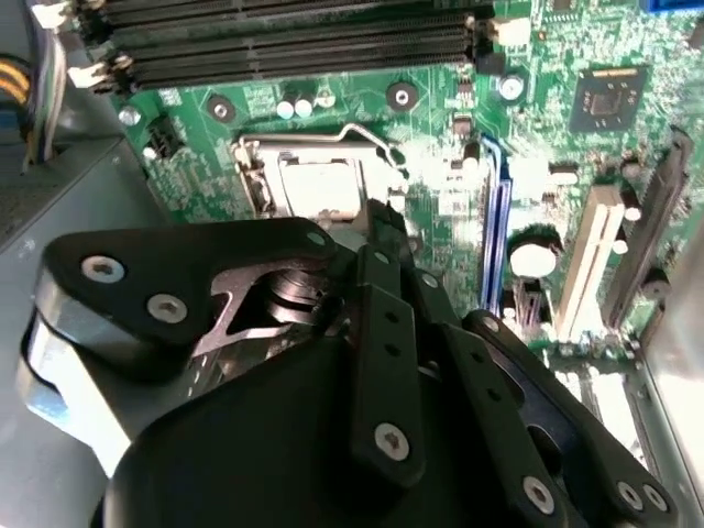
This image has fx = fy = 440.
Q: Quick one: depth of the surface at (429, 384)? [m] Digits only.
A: 0.092
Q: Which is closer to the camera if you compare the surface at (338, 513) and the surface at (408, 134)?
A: surface at (338, 513)
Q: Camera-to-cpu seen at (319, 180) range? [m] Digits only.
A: 0.183
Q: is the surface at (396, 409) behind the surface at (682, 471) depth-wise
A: no
